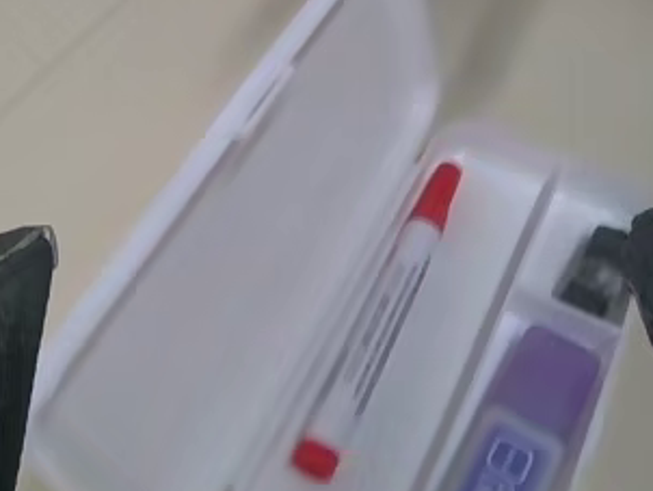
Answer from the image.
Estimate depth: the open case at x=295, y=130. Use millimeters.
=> Around 240 mm.
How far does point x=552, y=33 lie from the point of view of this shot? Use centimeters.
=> Around 36.9 cm.
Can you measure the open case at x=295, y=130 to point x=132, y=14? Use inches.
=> Around 6.3 in.
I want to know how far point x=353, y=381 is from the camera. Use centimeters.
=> Around 26.9 cm.
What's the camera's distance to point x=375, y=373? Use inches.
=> Around 10.8 in.
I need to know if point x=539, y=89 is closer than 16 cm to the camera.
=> Nope.
